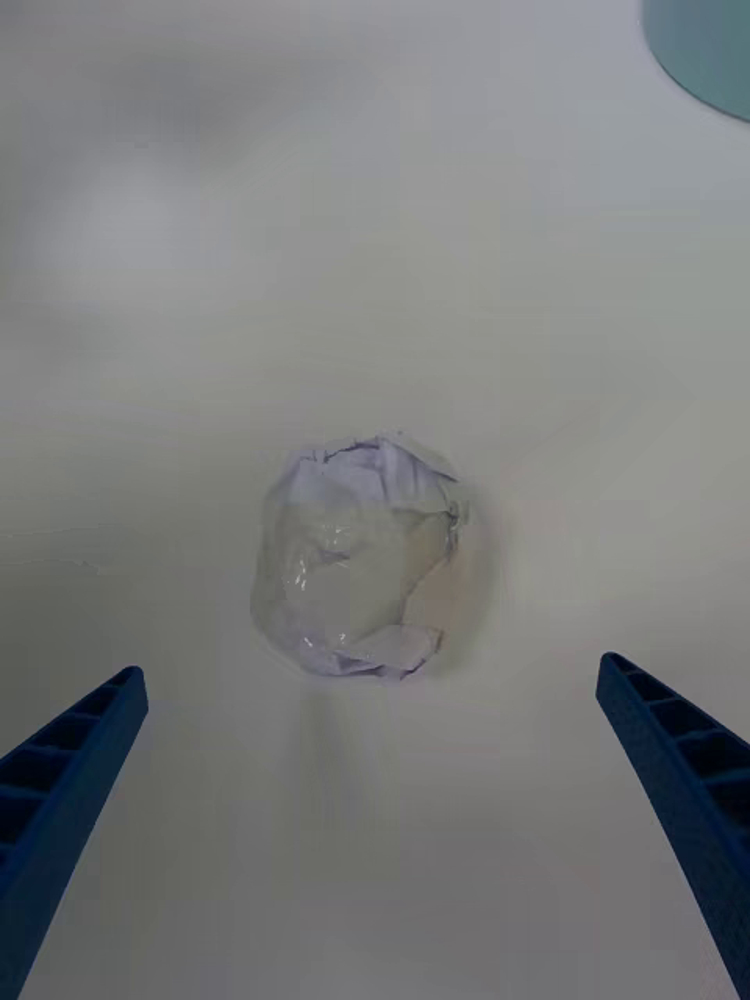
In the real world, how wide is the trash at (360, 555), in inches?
2
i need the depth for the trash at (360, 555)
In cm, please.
17
